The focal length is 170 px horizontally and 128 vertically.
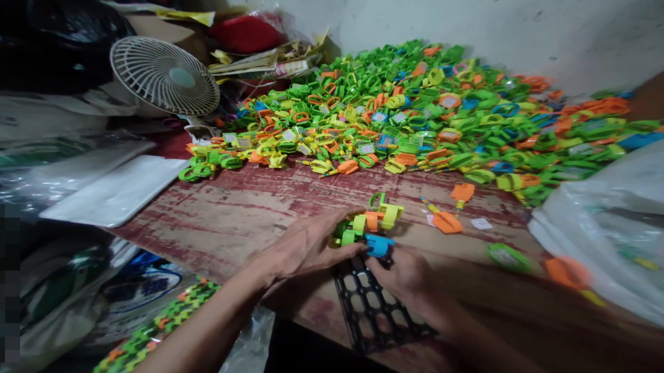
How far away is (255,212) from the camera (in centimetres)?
38.9

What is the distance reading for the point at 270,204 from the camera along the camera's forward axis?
0.405 meters

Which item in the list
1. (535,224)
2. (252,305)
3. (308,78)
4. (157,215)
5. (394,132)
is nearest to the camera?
(252,305)

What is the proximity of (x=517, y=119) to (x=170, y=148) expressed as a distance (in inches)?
42.36

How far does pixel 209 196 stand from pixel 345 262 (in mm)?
383

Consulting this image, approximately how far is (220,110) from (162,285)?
2.994ft

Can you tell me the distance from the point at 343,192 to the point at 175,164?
1.669 feet

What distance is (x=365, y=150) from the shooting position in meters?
0.474

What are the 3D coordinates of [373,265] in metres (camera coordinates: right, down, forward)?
(0.061, 0.151, 0.247)

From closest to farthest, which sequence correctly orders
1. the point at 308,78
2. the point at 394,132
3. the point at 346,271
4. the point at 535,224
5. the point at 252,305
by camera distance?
the point at 252,305
the point at 346,271
the point at 535,224
the point at 394,132
the point at 308,78

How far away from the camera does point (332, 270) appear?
0.297 meters

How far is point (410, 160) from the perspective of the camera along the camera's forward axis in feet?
1.484

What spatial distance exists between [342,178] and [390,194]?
0.434ft

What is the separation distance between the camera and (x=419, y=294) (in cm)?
20.9

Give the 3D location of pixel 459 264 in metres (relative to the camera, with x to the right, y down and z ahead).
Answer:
(0.222, 0.180, 0.299)

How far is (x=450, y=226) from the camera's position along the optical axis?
32.7 centimetres

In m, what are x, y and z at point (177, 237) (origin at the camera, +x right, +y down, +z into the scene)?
(-0.320, 0.140, 0.350)

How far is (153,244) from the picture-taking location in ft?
1.122

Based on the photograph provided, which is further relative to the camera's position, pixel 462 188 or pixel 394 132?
pixel 394 132

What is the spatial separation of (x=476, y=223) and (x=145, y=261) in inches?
38.55

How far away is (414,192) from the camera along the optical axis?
42.5cm

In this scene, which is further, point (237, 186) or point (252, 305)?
point (237, 186)

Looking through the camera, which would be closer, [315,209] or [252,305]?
[252,305]
